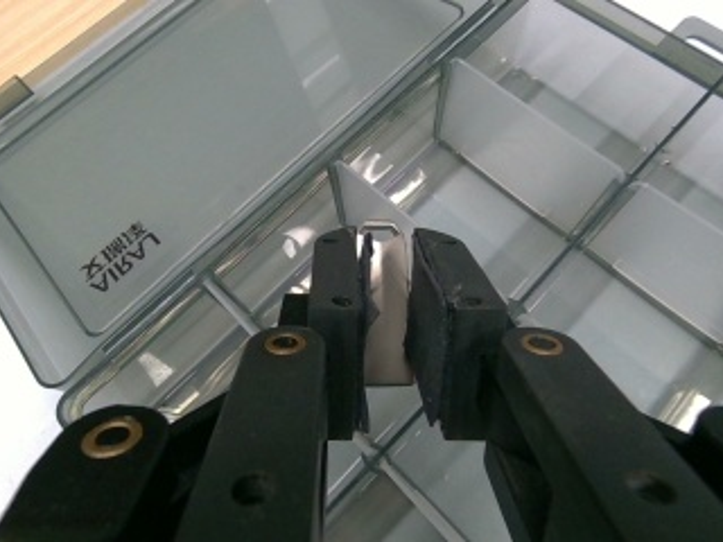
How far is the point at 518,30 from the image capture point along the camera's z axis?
176 millimetres

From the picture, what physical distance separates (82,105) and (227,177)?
7.4cm

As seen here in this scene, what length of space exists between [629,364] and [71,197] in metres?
0.20

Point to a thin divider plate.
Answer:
(382, 290)

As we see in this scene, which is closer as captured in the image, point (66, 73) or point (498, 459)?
point (498, 459)

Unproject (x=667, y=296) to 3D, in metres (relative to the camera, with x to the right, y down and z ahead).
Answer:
(0.094, 0.008, 0.151)

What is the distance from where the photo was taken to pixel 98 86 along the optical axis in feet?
0.65

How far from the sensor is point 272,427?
56mm

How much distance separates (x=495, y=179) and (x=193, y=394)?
125mm

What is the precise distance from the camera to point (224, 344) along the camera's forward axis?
16.2cm

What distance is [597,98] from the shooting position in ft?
0.61

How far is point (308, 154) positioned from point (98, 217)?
78mm

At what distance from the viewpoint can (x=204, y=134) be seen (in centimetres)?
18.5

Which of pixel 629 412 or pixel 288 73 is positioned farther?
pixel 288 73

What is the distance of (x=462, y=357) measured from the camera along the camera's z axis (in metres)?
0.08

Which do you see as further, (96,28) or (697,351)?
(96,28)

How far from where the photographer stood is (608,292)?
160 mm

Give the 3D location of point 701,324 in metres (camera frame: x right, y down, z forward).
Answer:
(0.103, 0.016, 0.149)
